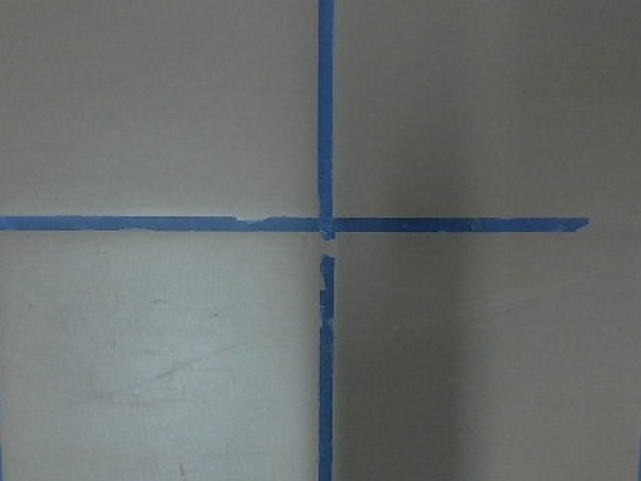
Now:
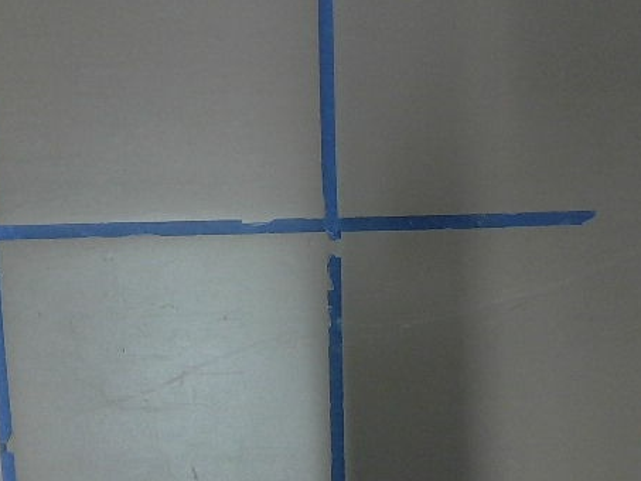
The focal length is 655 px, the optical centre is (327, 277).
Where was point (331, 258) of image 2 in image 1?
[325, 258]
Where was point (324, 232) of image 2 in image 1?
[318, 232]
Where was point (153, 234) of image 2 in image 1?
[147, 228]
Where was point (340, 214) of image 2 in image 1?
[334, 214]
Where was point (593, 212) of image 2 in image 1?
[587, 220]
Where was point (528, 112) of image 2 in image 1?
[525, 118]
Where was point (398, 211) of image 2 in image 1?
[392, 213]
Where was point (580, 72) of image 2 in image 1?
[578, 80]
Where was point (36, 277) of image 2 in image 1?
[27, 269]
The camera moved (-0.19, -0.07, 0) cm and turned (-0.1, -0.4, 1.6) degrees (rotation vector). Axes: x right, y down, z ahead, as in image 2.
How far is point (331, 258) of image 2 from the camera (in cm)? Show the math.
Same point in image 1: (325, 258)
Lens distortion: small
With the camera's turn undone = (325, 258) rotated by (0.1, 0.4, -1.6) degrees = (329, 257)
Disparity in x = 329 - 331 = -2 px, too small to triangulate
Depth: about 46.2 cm
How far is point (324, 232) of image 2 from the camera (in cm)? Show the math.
Same point in image 1: (318, 232)
Lens distortion: small
With the camera's turn undone = (318, 232) rotated by (0.1, 0.4, -1.6) degrees = (321, 231)
Disparity in x = 321 - 324 = -3 px, too small to triangulate
Depth: about 46.0 cm
